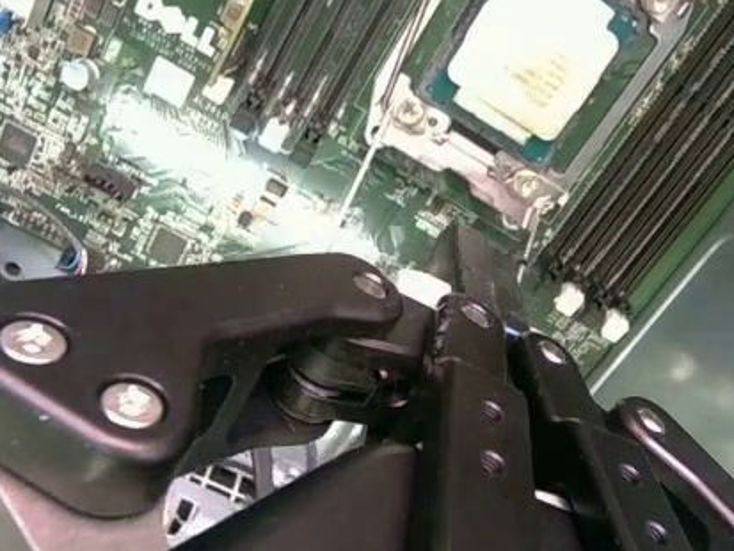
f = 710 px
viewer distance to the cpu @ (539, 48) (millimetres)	220
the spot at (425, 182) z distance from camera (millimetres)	248
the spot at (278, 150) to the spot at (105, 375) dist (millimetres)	163
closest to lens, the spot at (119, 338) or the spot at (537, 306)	spot at (119, 338)
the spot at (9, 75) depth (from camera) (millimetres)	240
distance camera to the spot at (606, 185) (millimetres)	243
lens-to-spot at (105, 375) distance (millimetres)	71
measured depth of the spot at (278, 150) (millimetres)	227
